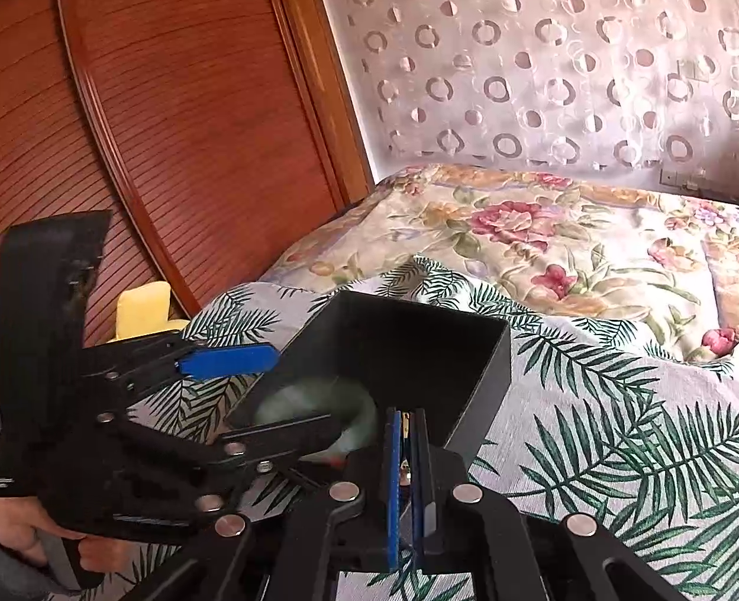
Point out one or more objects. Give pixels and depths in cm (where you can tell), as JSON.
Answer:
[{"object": "wooden wardrobe", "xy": [111, 109]}, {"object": "box", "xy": [407, 340], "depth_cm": 23.9}, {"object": "leaf-print cloth", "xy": [644, 434], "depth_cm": 15.8}, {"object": "floral quilt", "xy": [525, 227], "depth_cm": 91.2}]

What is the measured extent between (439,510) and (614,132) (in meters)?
1.95

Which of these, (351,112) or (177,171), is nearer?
(177,171)

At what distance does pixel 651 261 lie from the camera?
2.184 ft

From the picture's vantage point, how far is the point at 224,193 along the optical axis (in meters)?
0.96

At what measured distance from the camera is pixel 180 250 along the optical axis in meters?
0.87

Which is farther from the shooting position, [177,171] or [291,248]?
[291,248]

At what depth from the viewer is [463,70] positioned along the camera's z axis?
1.60 m

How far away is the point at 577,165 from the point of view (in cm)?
158.2

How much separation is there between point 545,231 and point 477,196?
32.3 centimetres

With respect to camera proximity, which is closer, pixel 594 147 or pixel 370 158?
pixel 594 147

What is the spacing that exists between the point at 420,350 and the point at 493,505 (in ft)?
0.56

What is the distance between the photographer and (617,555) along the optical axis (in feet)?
0.14

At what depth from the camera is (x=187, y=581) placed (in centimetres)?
4.6

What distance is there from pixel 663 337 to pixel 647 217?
1.673 ft

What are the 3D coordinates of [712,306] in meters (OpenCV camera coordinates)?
(0.697, -0.007, 0.497)

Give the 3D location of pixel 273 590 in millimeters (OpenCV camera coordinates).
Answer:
(-17, 46, 43)

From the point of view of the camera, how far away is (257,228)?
108.3cm
